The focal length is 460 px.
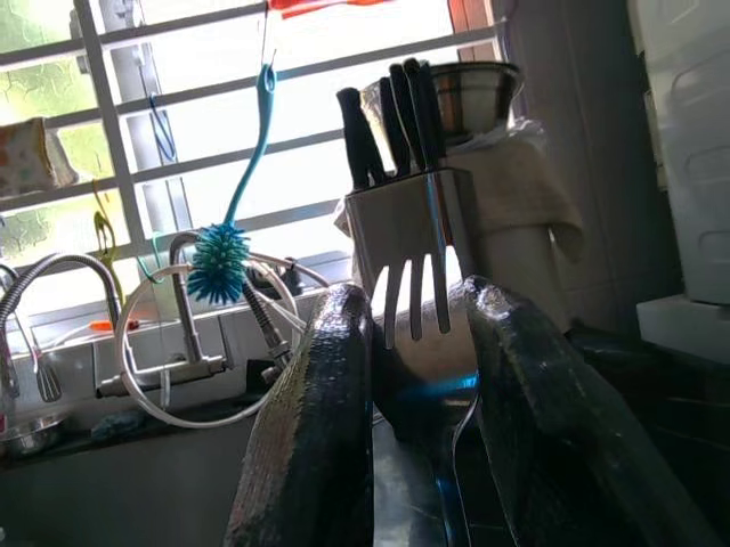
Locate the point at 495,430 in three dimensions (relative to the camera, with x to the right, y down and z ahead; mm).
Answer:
(23, 28, 78)

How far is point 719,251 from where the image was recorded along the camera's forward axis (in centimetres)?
47.1

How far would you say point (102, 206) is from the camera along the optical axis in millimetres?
684

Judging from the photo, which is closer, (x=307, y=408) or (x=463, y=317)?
(x=307, y=408)

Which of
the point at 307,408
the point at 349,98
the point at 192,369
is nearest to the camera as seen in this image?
the point at 307,408

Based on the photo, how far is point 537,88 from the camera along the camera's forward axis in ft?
2.24

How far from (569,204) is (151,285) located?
55.6cm

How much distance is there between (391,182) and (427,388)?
1.097 ft

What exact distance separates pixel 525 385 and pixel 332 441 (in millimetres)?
28

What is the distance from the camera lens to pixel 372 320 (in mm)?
100

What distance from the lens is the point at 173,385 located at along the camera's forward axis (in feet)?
2.08

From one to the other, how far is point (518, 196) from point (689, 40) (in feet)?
0.74

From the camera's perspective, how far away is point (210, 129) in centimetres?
70.9

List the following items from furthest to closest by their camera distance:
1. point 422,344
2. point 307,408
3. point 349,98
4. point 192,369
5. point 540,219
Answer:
point 192,369 > point 540,219 > point 349,98 > point 422,344 > point 307,408

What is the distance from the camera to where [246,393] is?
0.66m

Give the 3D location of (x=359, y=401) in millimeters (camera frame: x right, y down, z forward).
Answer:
(-1, 19, 64)

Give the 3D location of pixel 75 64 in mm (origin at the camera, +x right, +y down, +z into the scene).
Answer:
(-444, -313, 699)

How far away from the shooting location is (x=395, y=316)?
10.1cm

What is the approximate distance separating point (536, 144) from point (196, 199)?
0.52m

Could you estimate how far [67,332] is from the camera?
0.71m

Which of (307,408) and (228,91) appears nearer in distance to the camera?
(307,408)

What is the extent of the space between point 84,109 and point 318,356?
0.79 metres
